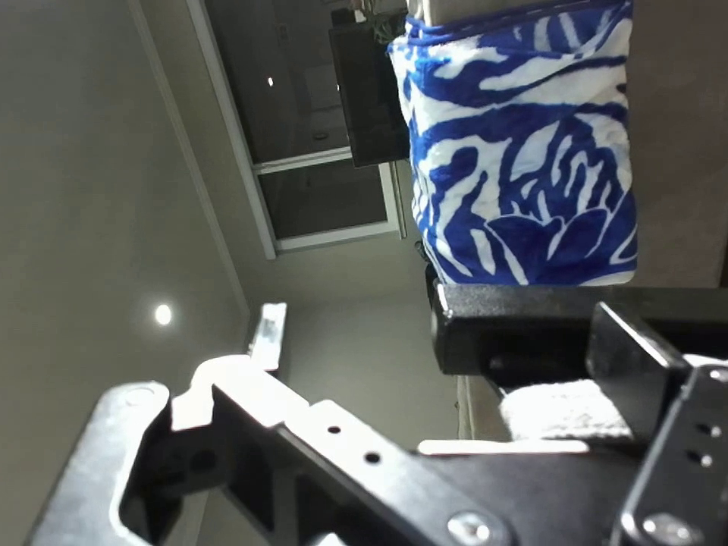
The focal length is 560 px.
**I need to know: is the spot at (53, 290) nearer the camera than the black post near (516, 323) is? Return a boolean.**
false

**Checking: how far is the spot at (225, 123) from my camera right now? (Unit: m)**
4.09

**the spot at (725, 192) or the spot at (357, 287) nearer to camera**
spot at (725, 192)

